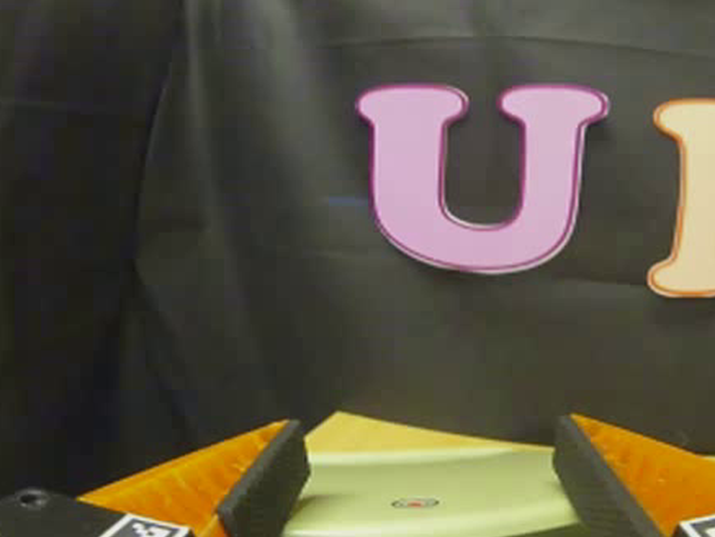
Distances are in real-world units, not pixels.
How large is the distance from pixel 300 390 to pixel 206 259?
0.29m

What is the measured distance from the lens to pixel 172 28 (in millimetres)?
730

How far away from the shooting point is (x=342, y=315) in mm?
787

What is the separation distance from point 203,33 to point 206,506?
85.4 centimetres

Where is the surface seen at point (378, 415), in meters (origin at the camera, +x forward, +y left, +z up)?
(0.844, -0.030, -0.283)

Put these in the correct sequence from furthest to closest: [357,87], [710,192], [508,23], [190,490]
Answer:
1. [357,87]
2. [508,23]
3. [710,192]
4. [190,490]

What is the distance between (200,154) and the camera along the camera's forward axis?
2.550 feet

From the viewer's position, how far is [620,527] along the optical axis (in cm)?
8.4

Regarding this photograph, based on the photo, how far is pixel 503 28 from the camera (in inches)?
22.31

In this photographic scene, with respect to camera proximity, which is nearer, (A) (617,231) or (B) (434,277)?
(A) (617,231)

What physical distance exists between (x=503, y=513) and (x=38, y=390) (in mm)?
665

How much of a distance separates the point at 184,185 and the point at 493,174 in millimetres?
477

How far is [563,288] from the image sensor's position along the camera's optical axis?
618mm

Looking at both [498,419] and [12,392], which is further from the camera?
[498,419]

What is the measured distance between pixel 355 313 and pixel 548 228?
12.81 inches

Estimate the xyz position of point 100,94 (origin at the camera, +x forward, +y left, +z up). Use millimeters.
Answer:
(623, 370, 263)

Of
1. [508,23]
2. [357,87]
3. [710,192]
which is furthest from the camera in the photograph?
[357,87]

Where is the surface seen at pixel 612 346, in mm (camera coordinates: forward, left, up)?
(611, -330, -123)

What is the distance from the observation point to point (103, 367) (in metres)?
0.71

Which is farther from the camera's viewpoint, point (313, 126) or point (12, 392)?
point (313, 126)

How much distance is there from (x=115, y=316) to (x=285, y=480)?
2.268 feet

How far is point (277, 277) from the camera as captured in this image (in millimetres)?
810

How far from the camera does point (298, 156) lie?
740 millimetres
